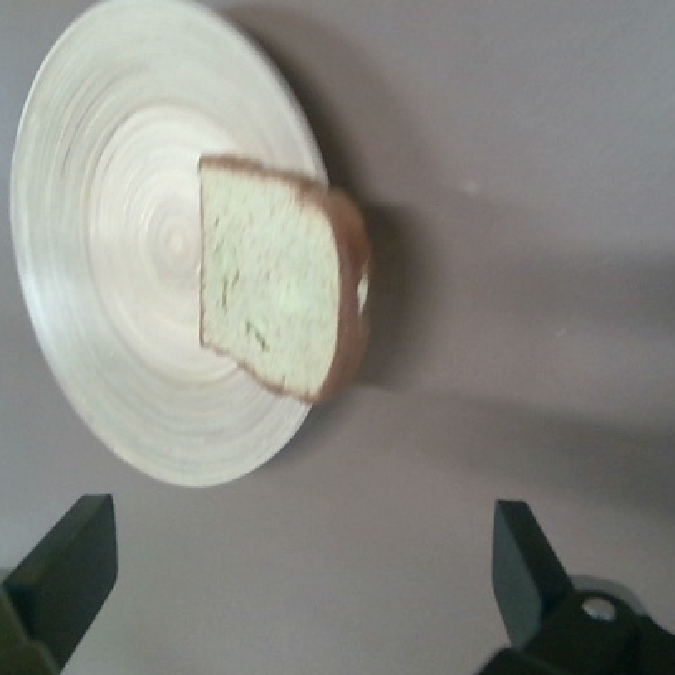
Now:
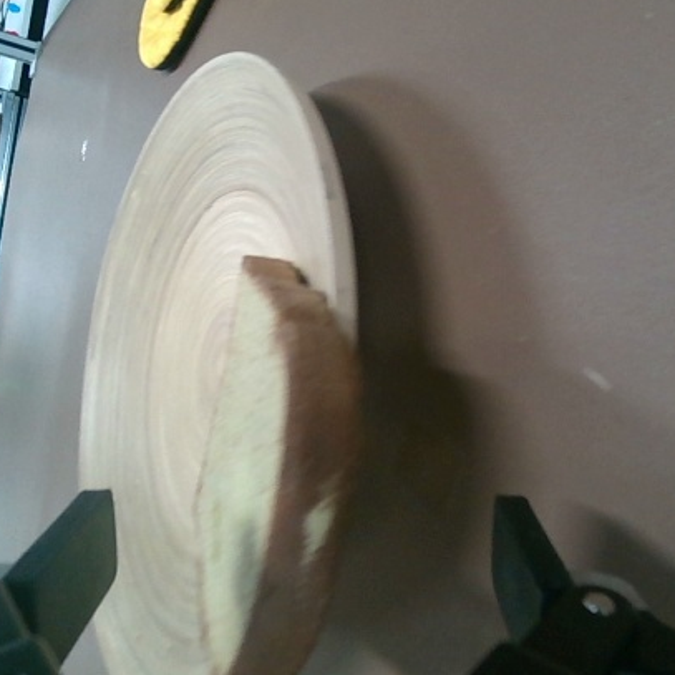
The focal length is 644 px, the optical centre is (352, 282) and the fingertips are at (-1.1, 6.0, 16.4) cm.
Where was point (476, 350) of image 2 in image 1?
[393, 188]
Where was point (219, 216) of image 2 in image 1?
[138, 127]
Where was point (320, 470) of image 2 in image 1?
[359, 262]
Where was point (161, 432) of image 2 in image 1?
[122, 310]
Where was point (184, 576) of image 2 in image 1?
[192, 397]
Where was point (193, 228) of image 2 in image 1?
[108, 141]
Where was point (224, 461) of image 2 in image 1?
[251, 292]
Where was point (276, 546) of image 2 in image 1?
[345, 307]
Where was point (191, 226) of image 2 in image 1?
[105, 139]
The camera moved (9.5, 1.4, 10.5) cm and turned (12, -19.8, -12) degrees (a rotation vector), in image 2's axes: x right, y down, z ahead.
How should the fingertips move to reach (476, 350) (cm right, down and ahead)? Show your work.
In image 1: (393, 188)
Lens distortion: small
With the camera's turn undone = (393, 188) rotated by (-12, 19.8, 12) degrees = (635, 358)
Disparity in x = 635 - 476 = 159 px
Pixels from centre = 635 - 352 = 283 px
Depth = (focal length × move right - pixels from centre × move ahead) / disparity = (644 × 9.5 - 283 × 10.5) / 159 = (6118 - 2971.5) / 159 = 3146.5 / 159 = 19.8 cm
Right of the camera = (x - centre x) × depth / focal length = (476 - 352) × 19.8 / 644 = 3.8 cm
Down from the camera = (y - centre y) × depth / focal length = (350 - 282) × 19.8 / 644 = 2.1 cm
Offset = (right, down, depth) - fingertips = (3.8, 2.1, 19.8) - (-1.1, 6.0, 16.4) = (4.9, -3.9, 3.4) cm
Would closing now pinch that exact spot? no
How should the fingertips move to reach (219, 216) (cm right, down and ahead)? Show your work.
In image 1: (138, 127)
Lens distortion: small
With the camera's turn undone = (138, 127) rotated by (-12, 19.8, 12) degrees = (390, 253)
Disparity in x = 390 - 219 = 171 px
Pixels from centre = 390 - 352 = 38 px
Depth = (focal length × move right - pixels from centre × move ahead) / disparity = (644 × 9.5 - 38 × 10.5) / 171 = (6118 - 399) / 171 = 5719 / 171 = 33.4 cm
Right of the camera = (x - centre x) × depth / focal length = (219 - 352) × 33.4 / 644 = -6.9 cm
Down from the camera = (y - centre y) × depth / focal length = (216 - 282) × 33.4 / 644 = -3.4 cm
Offset = (right, down, depth) - fingertips = (-6.9, -3.4, 33.4) - (-1.1, 6.0, 16.4) = (-5.8, -9.4, 17.0) cm
Would closing now pinch that exact spot? no
